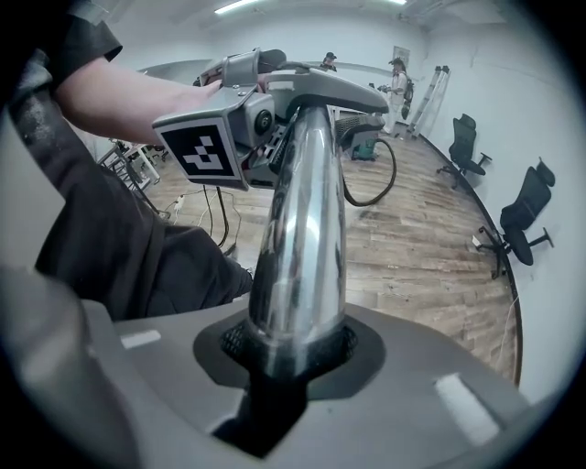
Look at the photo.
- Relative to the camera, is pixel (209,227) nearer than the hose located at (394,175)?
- Yep.
